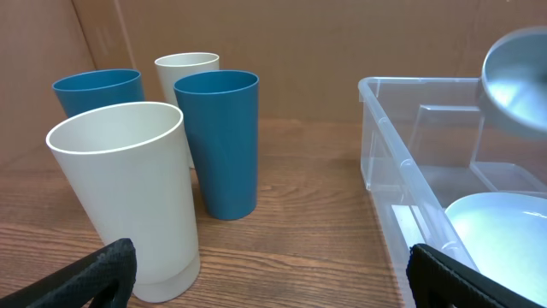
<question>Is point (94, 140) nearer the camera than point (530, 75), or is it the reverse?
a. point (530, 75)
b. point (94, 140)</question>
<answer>b. point (94, 140)</answer>
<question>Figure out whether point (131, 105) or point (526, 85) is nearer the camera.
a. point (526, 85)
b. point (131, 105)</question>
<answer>b. point (131, 105)</answer>
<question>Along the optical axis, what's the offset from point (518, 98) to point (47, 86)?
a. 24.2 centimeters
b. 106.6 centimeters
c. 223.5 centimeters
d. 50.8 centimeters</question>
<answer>a. 24.2 centimeters</answer>
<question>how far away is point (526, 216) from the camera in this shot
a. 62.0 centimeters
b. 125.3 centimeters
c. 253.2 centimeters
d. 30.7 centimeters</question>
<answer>d. 30.7 centimeters</answer>
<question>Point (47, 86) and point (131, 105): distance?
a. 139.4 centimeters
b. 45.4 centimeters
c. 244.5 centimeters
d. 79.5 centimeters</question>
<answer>b. 45.4 centimeters</answer>
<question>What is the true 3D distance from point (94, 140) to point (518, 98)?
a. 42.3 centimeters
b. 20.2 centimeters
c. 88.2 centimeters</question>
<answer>a. 42.3 centimeters</answer>
